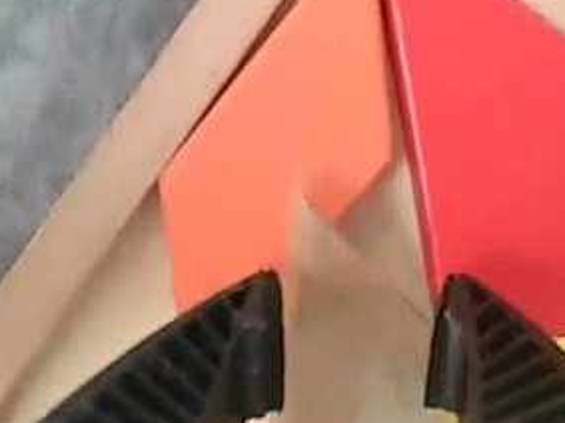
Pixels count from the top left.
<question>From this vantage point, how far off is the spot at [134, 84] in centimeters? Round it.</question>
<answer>14 cm.</answer>
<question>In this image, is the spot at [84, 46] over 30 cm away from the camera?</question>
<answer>No.</answer>
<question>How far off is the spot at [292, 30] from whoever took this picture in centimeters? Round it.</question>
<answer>13 cm.</answer>
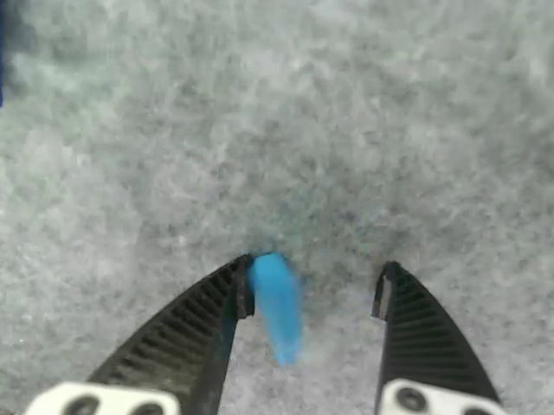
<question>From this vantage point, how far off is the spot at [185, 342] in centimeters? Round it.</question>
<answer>9 cm.</answer>
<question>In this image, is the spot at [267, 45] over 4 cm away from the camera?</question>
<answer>Yes.</answer>
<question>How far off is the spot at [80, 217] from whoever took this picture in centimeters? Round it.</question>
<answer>12 cm.</answer>
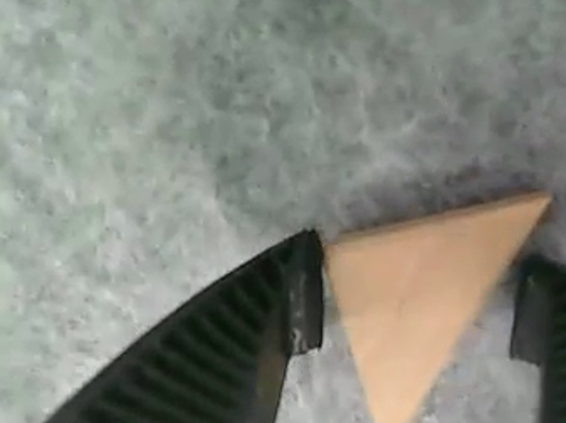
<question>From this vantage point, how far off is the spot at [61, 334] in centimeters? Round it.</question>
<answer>14 cm.</answer>
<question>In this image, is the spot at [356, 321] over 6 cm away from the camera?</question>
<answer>Yes.</answer>
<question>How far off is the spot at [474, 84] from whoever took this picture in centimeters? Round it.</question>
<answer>10 cm.</answer>
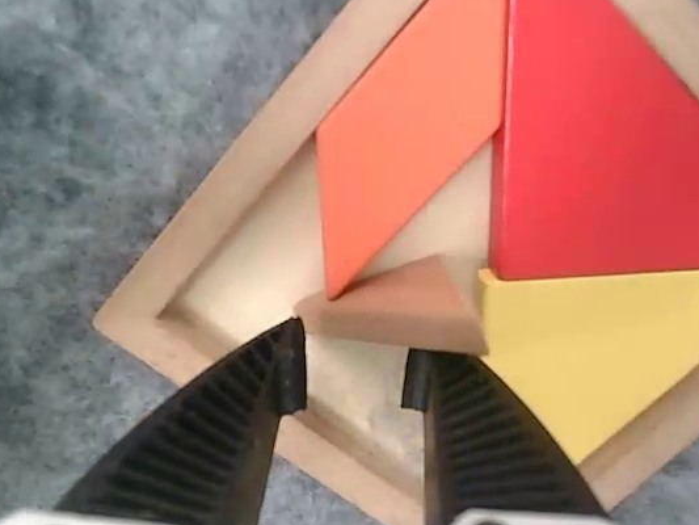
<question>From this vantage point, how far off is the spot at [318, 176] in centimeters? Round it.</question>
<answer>12 cm.</answer>
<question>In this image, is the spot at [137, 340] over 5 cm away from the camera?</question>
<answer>Yes.</answer>
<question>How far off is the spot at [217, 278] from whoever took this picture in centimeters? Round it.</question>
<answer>13 cm.</answer>
